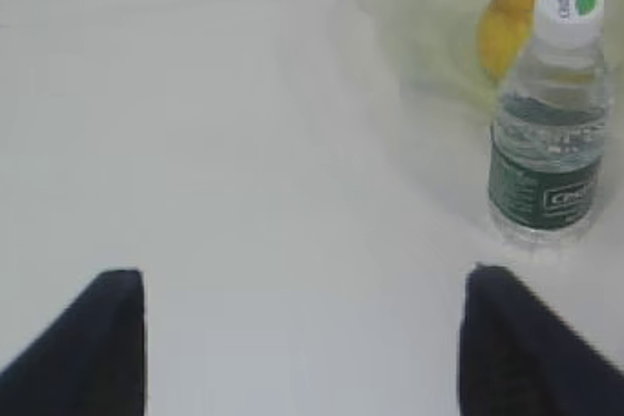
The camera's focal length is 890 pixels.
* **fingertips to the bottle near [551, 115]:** 35.9 cm
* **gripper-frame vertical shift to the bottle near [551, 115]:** 9.9 cm down
